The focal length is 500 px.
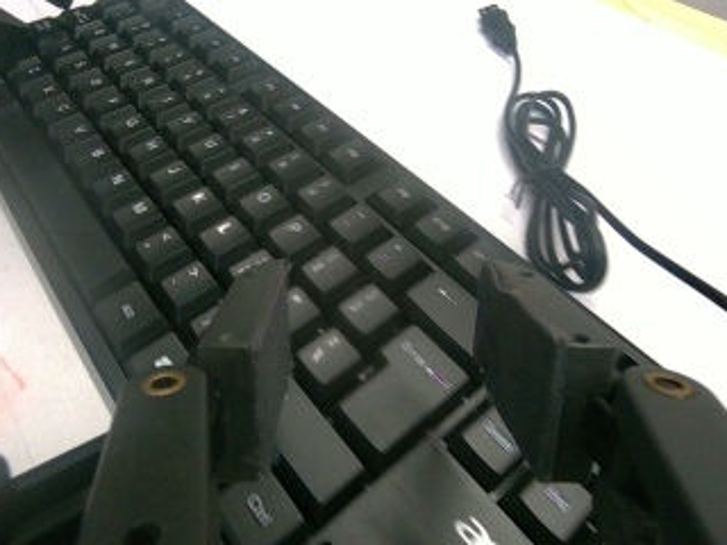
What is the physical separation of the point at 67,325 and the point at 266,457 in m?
0.122

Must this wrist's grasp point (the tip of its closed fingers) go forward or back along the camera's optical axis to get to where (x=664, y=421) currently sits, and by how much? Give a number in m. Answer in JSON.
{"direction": "back", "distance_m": 0.052}

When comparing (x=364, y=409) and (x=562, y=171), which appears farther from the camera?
(x=562, y=171)

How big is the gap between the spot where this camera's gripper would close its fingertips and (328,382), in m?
0.035

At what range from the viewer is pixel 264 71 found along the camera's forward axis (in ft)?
0.753

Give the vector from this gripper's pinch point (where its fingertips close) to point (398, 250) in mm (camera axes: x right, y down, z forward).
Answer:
(8, -13, 50)

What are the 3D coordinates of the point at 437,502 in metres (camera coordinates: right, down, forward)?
(0.018, 0.057, 0.122)

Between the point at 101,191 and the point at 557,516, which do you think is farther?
the point at 101,191

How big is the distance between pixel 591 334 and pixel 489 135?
0.603 feet

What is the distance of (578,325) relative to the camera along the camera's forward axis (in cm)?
7.7

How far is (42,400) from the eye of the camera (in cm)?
14.8

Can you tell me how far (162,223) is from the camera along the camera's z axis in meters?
0.168

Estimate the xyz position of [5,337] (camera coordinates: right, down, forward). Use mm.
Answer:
(-121, 22, 160)

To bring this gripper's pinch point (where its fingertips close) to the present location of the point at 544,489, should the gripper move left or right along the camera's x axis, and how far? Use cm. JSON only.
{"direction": "right", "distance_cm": 4.0}

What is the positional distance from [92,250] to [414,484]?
4.95 inches

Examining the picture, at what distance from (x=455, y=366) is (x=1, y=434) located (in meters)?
0.135

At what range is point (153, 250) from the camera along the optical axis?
0.159 metres

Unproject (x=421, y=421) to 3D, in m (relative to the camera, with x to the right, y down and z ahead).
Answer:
(0.015, 0.039, 0.131)

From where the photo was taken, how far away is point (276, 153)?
19.3cm

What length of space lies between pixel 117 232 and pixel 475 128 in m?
0.169

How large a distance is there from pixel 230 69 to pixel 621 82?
209 mm

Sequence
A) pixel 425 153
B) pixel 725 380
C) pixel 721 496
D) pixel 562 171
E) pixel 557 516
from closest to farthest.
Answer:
pixel 721 496
pixel 557 516
pixel 725 380
pixel 562 171
pixel 425 153

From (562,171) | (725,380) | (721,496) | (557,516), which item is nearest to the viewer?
(721,496)

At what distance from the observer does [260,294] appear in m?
0.087

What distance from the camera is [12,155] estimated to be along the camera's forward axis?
0.617 feet

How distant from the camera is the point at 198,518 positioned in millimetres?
47

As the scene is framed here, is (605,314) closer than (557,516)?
No
